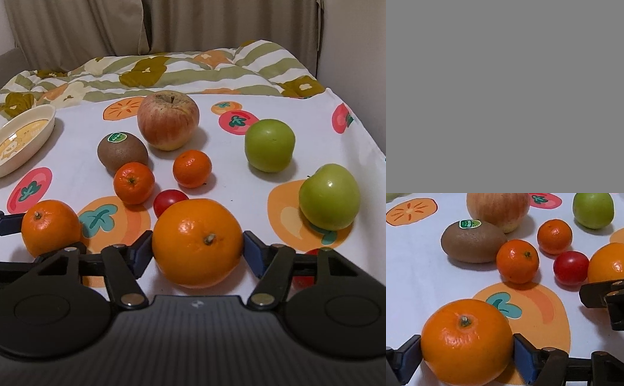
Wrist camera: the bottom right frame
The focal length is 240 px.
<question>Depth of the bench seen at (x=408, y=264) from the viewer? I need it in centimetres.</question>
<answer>~23.2 centimetres</answer>
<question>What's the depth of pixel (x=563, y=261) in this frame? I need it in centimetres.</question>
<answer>~19.8 centimetres</answer>
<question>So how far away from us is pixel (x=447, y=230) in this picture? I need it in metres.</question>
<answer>~0.216 metres</answer>
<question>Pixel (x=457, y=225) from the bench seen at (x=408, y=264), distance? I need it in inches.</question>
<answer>~2.7 inches</answer>
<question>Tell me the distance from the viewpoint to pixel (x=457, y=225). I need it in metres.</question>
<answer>~0.215 metres</answer>
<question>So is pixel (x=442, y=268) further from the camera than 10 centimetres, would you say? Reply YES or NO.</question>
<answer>YES</answer>
